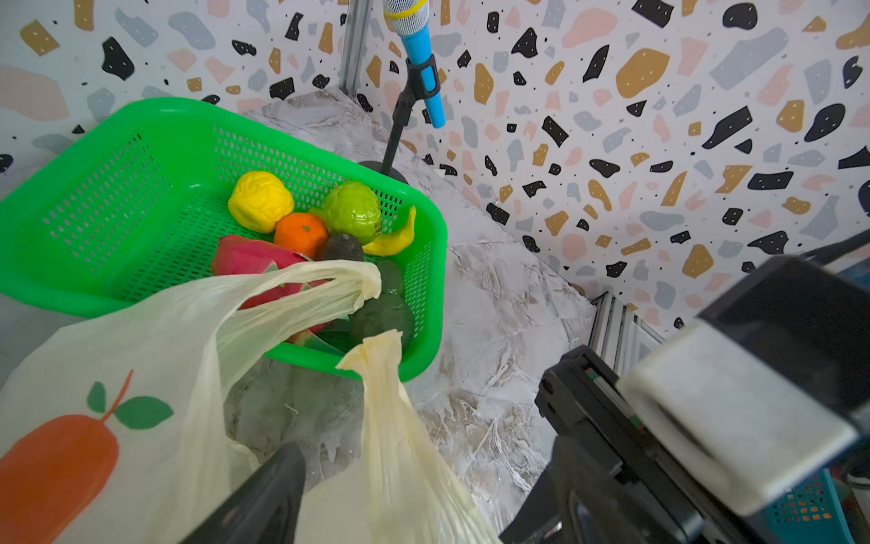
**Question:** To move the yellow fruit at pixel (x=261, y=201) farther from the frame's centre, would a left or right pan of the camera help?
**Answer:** Right.

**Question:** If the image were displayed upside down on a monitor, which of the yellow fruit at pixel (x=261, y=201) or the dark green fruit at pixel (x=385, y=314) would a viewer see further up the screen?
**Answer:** The dark green fruit.

